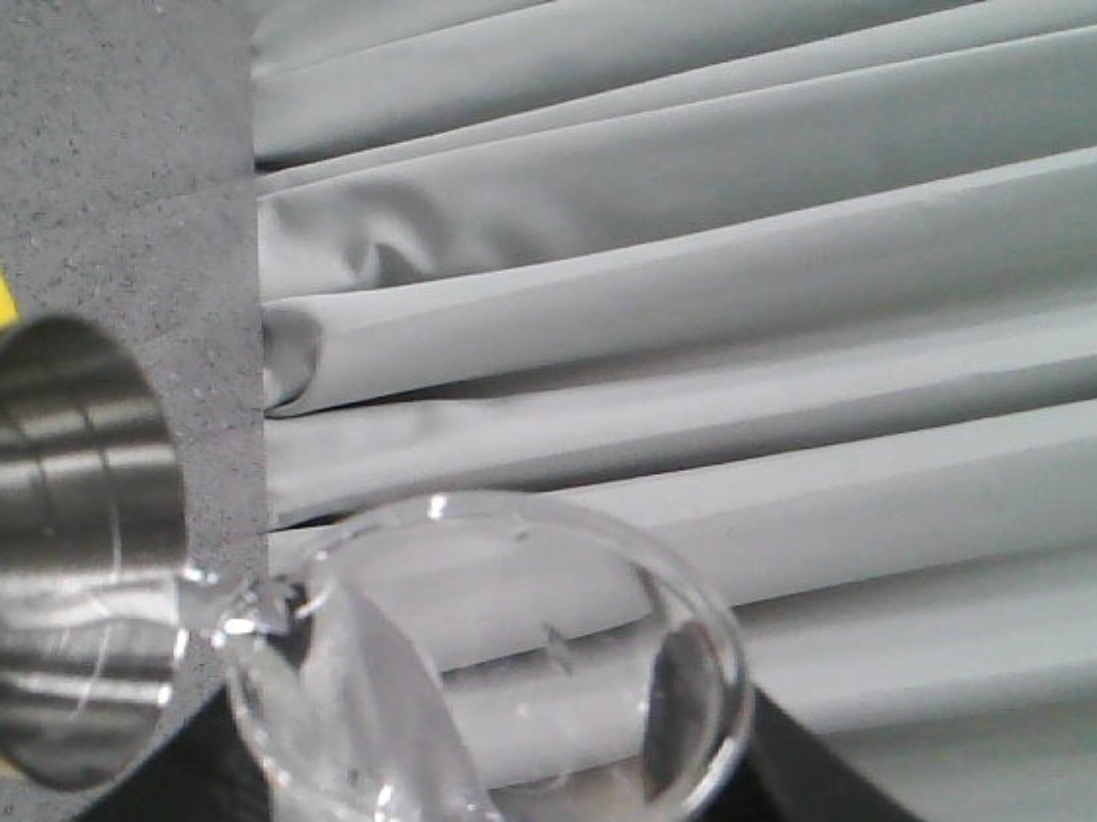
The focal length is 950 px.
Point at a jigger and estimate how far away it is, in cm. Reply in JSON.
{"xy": [24, 477], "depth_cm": 10.7}
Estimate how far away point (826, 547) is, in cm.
57.9
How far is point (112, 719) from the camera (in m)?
0.10
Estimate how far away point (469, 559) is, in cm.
11.6
